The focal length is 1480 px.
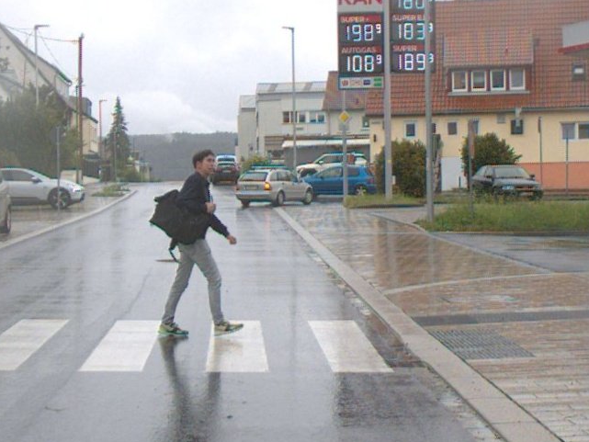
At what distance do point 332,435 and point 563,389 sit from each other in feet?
7.43

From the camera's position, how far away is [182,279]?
14.3 m

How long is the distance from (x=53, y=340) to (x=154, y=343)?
3.08 ft

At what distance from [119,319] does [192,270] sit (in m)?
1.32

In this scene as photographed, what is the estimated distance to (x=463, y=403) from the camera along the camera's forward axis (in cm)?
994

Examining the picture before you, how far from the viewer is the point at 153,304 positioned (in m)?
17.1

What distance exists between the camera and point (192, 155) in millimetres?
14196

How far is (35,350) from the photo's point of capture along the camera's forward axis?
42.3 ft

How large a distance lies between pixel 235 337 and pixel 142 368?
7.35ft

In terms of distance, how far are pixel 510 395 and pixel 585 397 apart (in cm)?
89

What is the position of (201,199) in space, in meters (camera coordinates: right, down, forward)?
(-0.89, -0.19, 14.10)

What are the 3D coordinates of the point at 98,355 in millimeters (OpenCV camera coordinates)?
(-1667, 1082, 12624)

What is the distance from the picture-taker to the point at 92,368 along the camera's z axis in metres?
11.8

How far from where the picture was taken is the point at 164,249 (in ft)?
45.9

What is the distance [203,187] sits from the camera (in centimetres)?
1420

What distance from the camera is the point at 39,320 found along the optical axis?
50.4 feet

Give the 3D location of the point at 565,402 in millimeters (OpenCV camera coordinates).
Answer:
(1647, 1047, 9092)
